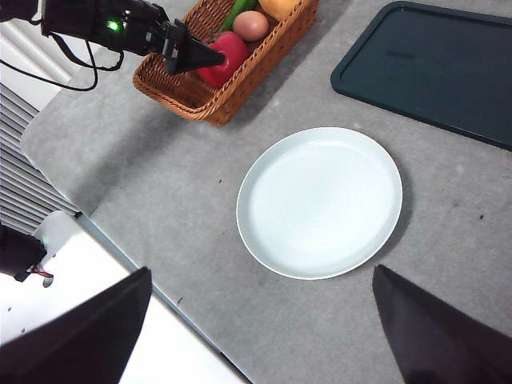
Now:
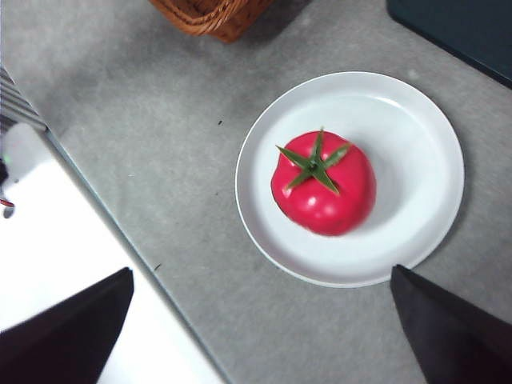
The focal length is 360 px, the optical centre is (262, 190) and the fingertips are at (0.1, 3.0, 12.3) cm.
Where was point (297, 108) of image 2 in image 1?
[277, 160]
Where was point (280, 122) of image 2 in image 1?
[266, 172]
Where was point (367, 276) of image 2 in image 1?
[347, 267]
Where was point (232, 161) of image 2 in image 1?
[232, 206]
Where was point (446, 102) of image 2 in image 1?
[383, 139]
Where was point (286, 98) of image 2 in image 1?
[268, 153]
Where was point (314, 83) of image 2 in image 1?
[287, 140]
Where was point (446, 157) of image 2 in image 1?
[389, 174]
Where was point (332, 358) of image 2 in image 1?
[331, 340]
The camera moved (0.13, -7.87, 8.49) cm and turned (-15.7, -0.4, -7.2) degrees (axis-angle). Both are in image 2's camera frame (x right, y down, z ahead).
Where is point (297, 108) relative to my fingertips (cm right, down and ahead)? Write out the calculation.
Same point in image 1: (277, 160)
Lens distortion: small
Corrected for the turn = (277, 160) rotated by (15.7, 0.4, 7.2) degrees = (291, 58)
Disparity in y = 58 - 108 = -50 px
Pixels from centre = 58 - 190 = -132 px
Depth = (focal length · move down - pixels from centre · move ahead) / disparity = (360 · (-7.87) - (-132) · 8.49) / (-50) = (-2833.2 - (-1120.68)) / (-50) = -1712.52 / (-50) = 34.3 cm
Right of the camera = (x - centre x) · depth / focal length = (297 - 262) · 34.3 / 360 = 3.3 cm
Down from the camera = (y - centre y) · depth / focal length = (108 - 190) · 34.3 / 360 = -7.8 cm
From the fingertips = (right, down, depth) - fingertips = (3.3, -7.8, 34.3) - (0.1, 3.0, 12.3) = (3.2, -10.8, 22.0) cm
Between the fingers? no
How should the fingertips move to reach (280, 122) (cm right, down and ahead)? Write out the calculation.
Same point in image 1: (266, 172)
Lens distortion: small
Corrected for the turn = (266, 172) rotated by (15.7, 0.4, 7.2) degrees = (278, 70)
Disparity in y = 70 - 122 = -52 px
Pixels from centre = 70 - 190 = -120 px
Depth = (focal length · move down - pixels from centre · move ahead) / disparity = (360 · (-7.87) - (-120) · 8.49) / (-52) = (-2833.2 - (-1018.8)) / (-52) = -1814.4 / (-52) = 34.9 cm
Right of the camera = (x - centre x) · depth / focal length = (280 - 262) · 34.9 / 360 = 1.7 cm
Down from the camera = (y - centre y) · depth / focal length = (122 - 190) · 34.9 / 360 = -6.6 cm
From the fingertips = (right, down, depth) - fingertips = (1.7, -6.6, 34.9) - (0.1, 3.0, 12.3) = (1.6, -9.6, 22.6) cm
Between the fingers? no
